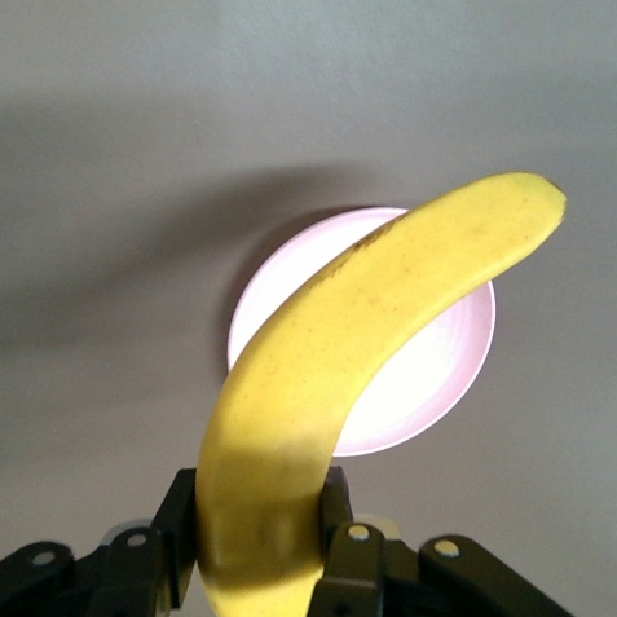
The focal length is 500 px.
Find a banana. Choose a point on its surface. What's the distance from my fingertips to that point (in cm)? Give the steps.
Where the fingertips would meet: at (259, 494), depth: about 16.4 cm
Banana: at (294, 384), depth: about 13.4 cm
Forward = object depth - fingertip depth = 13.4 - 16.4 = -3.0 cm
Right of the fingertips: about 1.1 cm
Down from the fingertips: about -4.0 cm
Total distance = sqrt(forward^2 + right^2 + down^2) = sqrt((-3.0)^2 + 1.1^2 + (-4.0)^2) = 5.1 cm
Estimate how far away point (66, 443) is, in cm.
36.8
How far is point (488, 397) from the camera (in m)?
0.43
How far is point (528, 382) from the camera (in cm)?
43.2
